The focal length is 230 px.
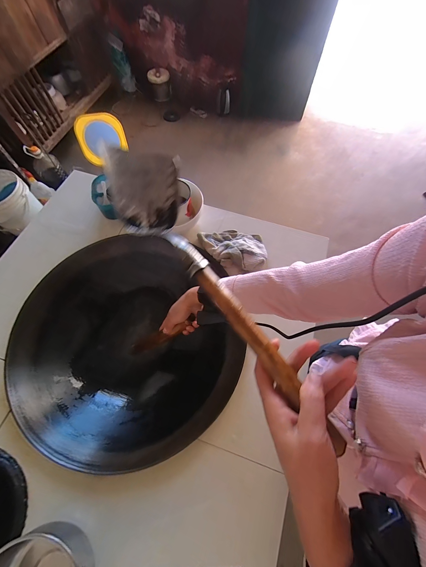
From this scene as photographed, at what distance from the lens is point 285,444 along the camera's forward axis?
0.653ft

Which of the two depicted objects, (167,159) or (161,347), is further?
(161,347)

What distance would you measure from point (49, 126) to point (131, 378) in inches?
88.12

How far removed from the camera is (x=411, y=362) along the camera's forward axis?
0.647 feet

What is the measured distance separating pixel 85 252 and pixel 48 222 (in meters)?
0.172

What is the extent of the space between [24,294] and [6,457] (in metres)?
0.391

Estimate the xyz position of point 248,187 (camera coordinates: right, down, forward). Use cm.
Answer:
(25.7, -70.5, 169.2)

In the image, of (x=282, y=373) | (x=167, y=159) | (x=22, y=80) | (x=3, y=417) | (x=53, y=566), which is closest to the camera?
(x=282, y=373)

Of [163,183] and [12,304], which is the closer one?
[163,183]

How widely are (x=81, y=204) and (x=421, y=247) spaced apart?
79.7 cm

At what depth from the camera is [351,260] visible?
26.4 centimetres

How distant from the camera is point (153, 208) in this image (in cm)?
31.8

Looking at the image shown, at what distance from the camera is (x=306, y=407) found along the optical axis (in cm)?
20.6

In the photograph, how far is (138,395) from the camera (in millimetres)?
626

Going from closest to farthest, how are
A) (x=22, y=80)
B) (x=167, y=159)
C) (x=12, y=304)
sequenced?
(x=167, y=159), (x=12, y=304), (x=22, y=80)

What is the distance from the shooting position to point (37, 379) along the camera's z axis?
1.823ft

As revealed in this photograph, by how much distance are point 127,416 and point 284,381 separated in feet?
1.663

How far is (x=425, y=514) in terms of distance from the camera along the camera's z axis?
179 mm

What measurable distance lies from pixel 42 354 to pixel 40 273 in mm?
241

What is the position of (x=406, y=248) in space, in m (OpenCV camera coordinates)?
(0.172, -0.031, 0.206)

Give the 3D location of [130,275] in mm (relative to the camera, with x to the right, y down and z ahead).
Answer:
(-258, -25, 723)

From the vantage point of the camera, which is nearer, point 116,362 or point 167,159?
point 167,159

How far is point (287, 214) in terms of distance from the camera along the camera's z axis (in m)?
1.719
